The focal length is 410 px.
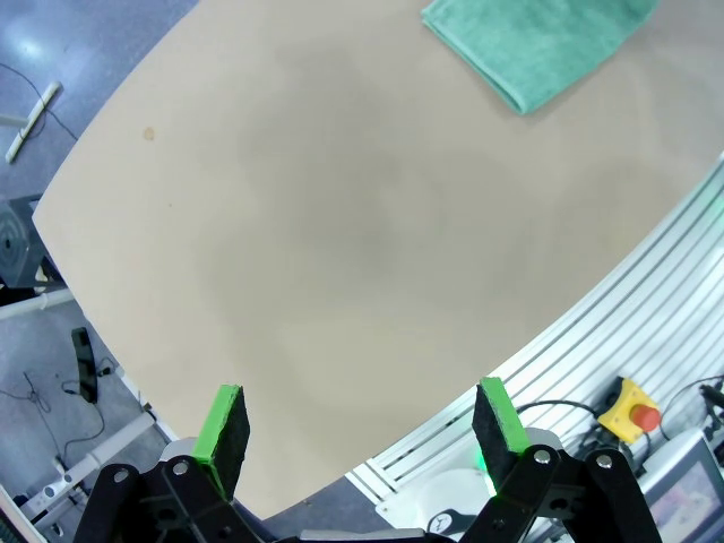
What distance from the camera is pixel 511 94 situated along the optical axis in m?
0.400

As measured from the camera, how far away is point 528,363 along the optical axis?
1.893ft

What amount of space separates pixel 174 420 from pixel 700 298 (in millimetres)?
852

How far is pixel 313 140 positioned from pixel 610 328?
50.9 centimetres

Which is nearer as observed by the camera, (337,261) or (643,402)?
(337,261)

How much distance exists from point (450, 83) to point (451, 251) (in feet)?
0.616

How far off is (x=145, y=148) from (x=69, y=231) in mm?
183

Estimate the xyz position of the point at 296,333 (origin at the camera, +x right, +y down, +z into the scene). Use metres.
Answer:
(-0.074, 0.061, 0.470)

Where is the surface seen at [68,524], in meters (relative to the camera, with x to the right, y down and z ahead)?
(-1.796, 1.500, 1.722)

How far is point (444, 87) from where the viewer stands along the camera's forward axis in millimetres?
412

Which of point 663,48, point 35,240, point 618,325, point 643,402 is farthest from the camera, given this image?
point 35,240

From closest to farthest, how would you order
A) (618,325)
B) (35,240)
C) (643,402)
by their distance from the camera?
(643,402)
(618,325)
(35,240)

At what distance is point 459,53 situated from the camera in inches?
15.86

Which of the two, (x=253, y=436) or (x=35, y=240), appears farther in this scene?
(x=35, y=240)

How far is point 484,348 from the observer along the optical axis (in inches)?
17.50

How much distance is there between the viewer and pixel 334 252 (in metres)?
0.452

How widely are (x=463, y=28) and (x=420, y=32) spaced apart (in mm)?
50

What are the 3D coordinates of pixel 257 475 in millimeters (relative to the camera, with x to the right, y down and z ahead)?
(-141, 267, 506)

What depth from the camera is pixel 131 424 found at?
1349mm

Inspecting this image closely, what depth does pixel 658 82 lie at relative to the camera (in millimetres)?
371

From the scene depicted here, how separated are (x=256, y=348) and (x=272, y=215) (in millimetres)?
160

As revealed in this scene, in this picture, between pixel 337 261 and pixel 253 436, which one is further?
pixel 253 436

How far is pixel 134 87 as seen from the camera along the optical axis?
456 mm
